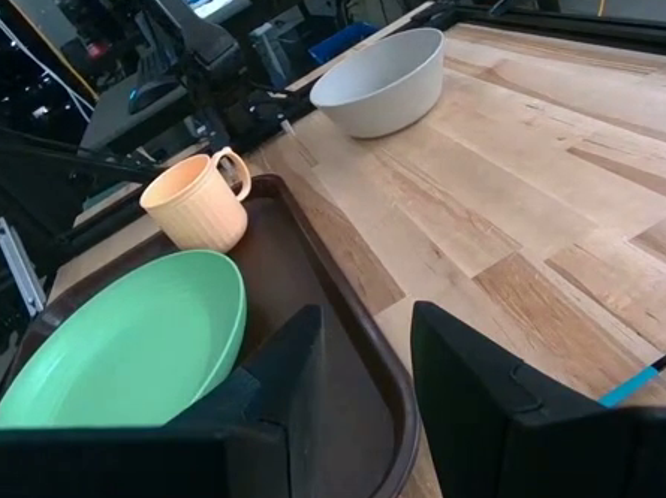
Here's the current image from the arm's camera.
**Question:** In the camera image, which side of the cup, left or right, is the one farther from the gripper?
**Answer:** left

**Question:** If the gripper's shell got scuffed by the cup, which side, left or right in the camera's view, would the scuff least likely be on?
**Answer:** right

